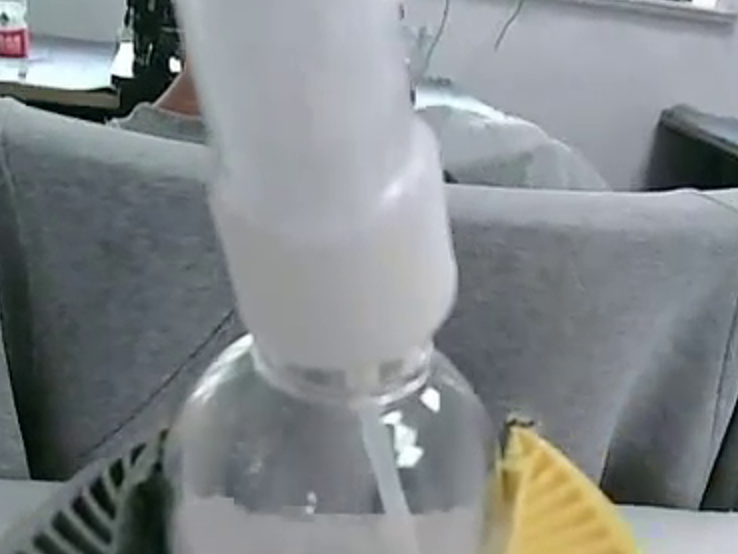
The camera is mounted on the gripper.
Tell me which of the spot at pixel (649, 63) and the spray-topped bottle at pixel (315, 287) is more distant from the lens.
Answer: I'd go with the spot at pixel (649, 63).
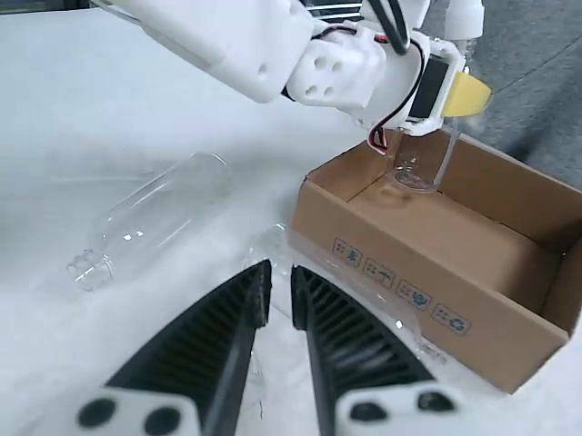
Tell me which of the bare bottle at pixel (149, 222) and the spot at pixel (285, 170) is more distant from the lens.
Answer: I'd go with the spot at pixel (285, 170).
